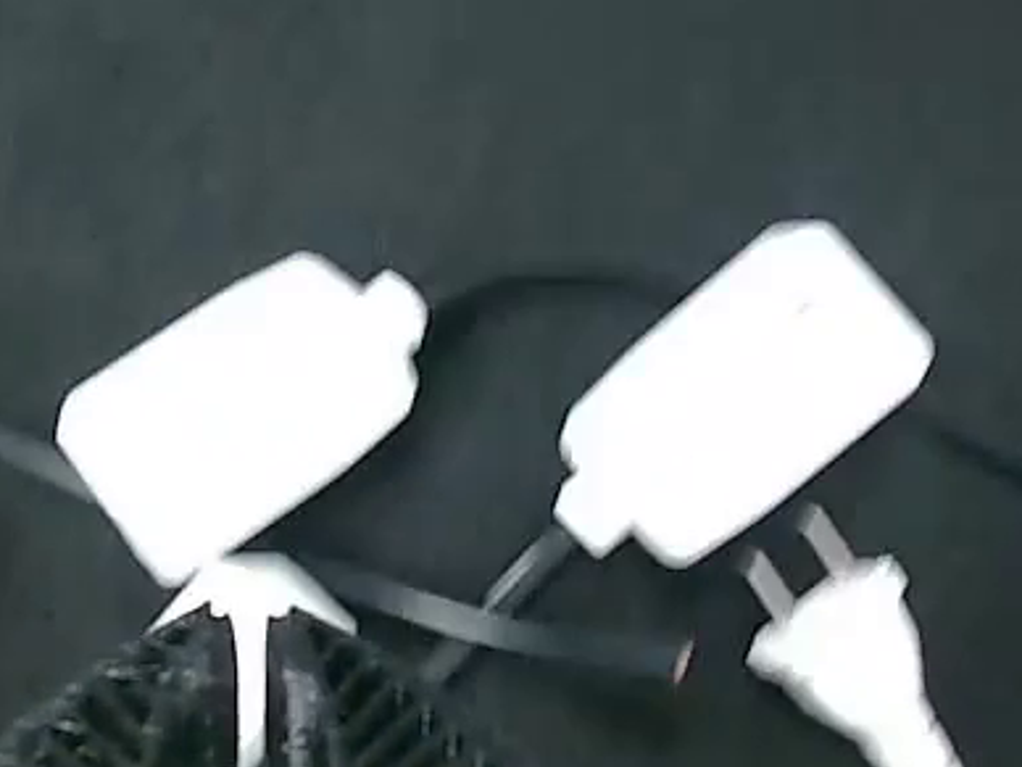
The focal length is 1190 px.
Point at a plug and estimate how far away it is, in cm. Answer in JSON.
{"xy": [854, 654], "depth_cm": 19.0}
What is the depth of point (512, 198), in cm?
20.0
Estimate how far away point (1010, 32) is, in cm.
20.0
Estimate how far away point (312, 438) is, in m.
0.179
